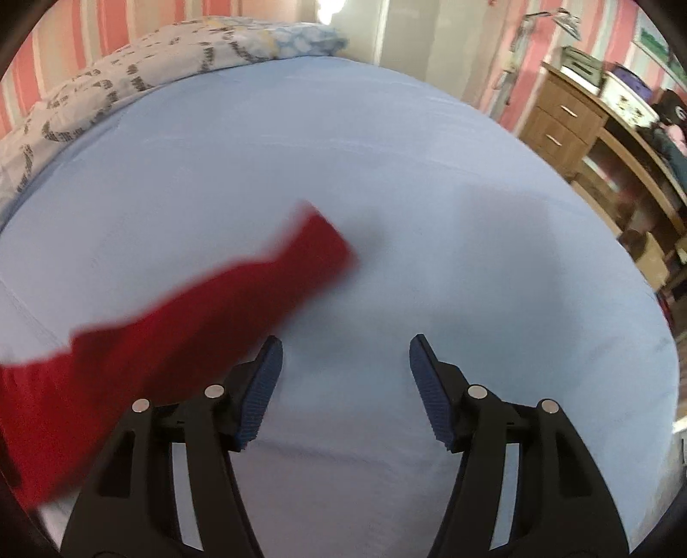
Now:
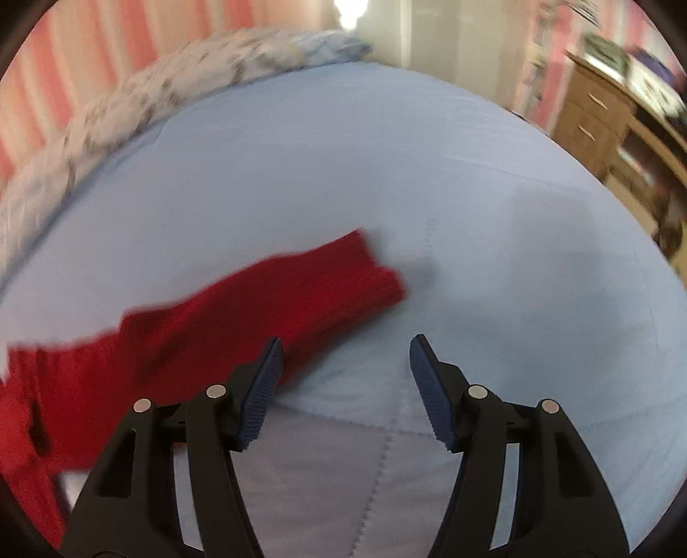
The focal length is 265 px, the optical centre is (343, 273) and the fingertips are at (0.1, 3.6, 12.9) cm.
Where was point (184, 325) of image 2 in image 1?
[144, 340]
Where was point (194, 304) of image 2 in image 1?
[155, 317]
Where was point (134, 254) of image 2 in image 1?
[88, 260]
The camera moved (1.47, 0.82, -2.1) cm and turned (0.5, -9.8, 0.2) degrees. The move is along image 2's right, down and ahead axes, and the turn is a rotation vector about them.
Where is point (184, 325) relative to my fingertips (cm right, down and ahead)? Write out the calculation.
Same point in image 1: (144, 340)
Lens distortion: too large to triangulate
Estimated depth ≈ 13.7 cm
Right of the camera ≈ -9.6 cm
Down from the camera ≈ 3.1 cm
Offset = (right, down, depth) - fingertips = (-9.6, 3.1, 13.7) - (0.1, 3.6, 12.9) = (-9.7, -0.5, 0.8) cm
Between the fingers? no
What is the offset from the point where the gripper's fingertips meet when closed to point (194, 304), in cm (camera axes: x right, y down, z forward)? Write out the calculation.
Same point in image 1: (155, 317)
Lens distortion: too large to triangulate
Estimated depth ≈ 14.5 cm
Right of the camera ≈ -9.2 cm
Down from the camera ≈ 1.9 cm
Offset = (right, down, depth) - fingertips = (-9.2, 1.9, 14.5) - (0.1, 3.6, 12.9) = (-9.3, -1.7, 1.6) cm
Between the fingers? no
